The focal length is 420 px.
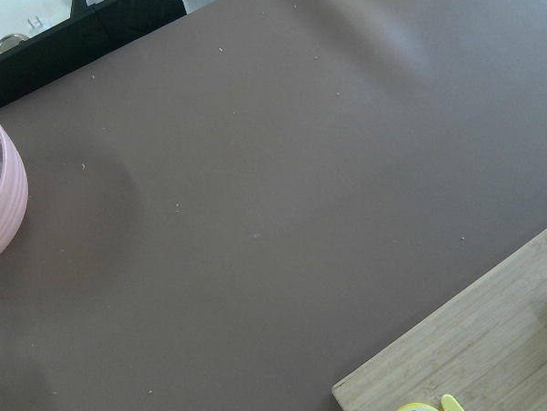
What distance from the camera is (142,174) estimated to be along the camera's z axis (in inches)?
18.68

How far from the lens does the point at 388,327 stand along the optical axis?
1.310 ft

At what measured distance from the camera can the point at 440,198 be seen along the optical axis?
1.453ft

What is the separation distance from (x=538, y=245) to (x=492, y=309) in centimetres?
8.1

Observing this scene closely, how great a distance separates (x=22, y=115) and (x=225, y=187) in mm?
273

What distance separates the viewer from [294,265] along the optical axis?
42.6 centimetres

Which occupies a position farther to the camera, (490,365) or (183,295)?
(183,295)

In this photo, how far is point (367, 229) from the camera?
1.428 ft

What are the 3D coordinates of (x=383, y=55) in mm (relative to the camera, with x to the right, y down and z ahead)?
(135, -183, 513)

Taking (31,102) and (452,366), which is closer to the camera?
(452,366)

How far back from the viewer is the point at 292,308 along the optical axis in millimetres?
411

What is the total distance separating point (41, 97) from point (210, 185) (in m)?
0.250

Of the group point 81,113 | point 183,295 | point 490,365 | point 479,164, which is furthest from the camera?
point 81,113

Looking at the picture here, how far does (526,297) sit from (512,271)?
0.026m

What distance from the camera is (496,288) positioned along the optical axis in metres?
0.392

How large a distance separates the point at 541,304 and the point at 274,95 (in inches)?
13.76

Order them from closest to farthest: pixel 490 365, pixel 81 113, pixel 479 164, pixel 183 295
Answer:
pixel 490 365 → pixel 183 295 → pixel 479 164 → pixel 81 113

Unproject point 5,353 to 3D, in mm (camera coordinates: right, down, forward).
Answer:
(-261, 144, 413)

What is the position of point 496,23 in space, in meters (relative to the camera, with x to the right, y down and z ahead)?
(0.278, -0.227, 0.521)

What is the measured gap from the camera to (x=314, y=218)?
0.443m

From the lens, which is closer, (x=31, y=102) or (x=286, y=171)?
(x=286, y=171)

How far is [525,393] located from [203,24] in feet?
1.758

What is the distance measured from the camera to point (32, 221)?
18.17 inches
